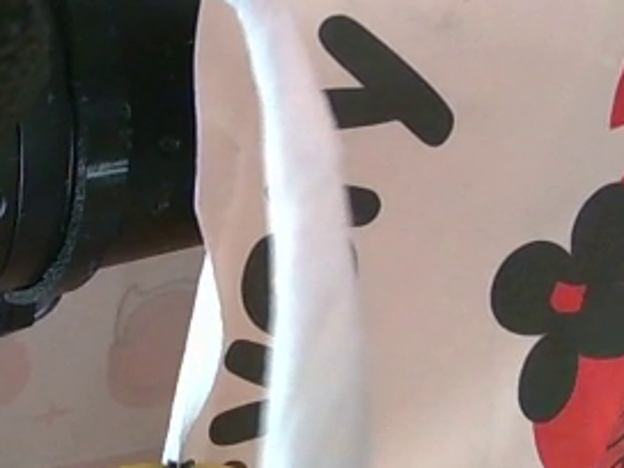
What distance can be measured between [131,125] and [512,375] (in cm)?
7.7

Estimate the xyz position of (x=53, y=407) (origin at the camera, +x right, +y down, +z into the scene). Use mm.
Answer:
(-61, 41, 210)

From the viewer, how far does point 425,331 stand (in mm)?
132

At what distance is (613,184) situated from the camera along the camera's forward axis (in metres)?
0.146

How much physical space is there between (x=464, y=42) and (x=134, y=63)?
1.64 inches

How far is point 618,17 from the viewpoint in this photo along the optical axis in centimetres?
12.9

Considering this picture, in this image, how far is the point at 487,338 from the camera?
0.142 meters

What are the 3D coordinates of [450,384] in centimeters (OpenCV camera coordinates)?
(2.0, 2.2, 14.1)

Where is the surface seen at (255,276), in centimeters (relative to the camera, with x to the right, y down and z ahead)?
(-0.7, 0.5, 10.2)

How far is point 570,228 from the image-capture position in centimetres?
14.3

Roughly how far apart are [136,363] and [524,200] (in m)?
0.119

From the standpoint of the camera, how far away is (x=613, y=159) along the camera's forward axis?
143 millimetres

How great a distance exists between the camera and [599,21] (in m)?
0.127

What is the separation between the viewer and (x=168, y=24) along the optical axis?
112mm

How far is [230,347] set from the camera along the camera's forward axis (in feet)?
0.334
